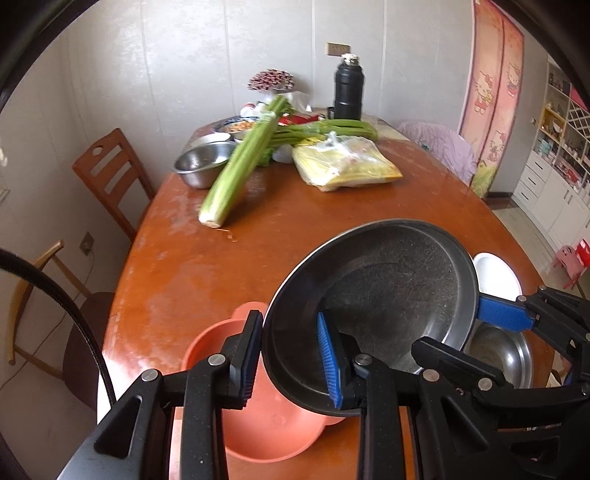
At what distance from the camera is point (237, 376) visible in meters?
0.071

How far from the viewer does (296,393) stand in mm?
116

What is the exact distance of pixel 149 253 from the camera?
13.55 inches

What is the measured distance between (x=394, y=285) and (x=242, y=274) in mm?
228

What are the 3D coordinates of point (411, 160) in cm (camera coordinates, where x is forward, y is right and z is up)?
(56.5, 35.6, 29.2)

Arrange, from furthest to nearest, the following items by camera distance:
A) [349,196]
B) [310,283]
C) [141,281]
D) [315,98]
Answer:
[315,98]
[349,196]
[141,281]
[310,283]

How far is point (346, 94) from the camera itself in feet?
1.908

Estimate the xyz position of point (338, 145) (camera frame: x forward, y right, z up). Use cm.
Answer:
(43.5, 9.8, 24.0)

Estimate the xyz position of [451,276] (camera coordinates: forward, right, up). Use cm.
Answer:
(11.7, 10.0, -1.1)

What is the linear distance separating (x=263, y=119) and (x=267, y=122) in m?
0.020

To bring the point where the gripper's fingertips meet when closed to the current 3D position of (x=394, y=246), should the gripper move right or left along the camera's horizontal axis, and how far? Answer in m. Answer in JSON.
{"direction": "right", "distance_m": 0.055}

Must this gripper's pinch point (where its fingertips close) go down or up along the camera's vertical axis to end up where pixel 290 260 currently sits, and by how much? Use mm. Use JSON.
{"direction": "up", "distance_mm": 31}

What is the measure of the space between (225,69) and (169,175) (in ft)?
2.141

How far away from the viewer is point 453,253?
0.105m

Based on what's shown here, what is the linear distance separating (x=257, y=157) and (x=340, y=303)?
1.237ft

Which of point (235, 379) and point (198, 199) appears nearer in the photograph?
point (235, 379)

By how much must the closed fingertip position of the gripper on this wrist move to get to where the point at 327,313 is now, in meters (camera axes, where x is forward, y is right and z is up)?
(-0.014, 0.019, 0.005)

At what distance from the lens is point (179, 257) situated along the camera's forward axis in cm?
33.6

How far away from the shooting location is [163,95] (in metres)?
0.732

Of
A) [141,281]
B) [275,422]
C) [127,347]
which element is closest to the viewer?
[275,422]

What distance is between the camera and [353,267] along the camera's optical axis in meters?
0.120

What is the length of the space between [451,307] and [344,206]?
31.1 centimetres

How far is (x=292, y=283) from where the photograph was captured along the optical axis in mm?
110

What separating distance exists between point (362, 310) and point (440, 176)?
594 mm

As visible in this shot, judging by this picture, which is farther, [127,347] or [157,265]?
[157,265]

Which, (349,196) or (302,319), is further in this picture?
(349,196)

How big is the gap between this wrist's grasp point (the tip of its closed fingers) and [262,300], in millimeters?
160
